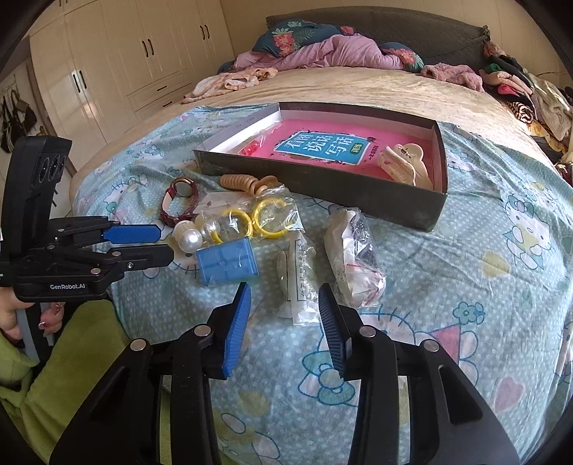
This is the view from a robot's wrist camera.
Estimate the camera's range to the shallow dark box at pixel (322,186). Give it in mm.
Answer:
around 198 mm
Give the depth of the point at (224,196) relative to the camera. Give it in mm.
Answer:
around 237 mm
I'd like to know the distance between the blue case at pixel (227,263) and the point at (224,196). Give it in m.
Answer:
around 0.104 m
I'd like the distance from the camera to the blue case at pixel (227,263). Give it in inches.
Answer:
around 6.2 in
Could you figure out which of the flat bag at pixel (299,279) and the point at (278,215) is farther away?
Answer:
the point at (278,215)
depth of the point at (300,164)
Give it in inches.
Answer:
around 7.5 in
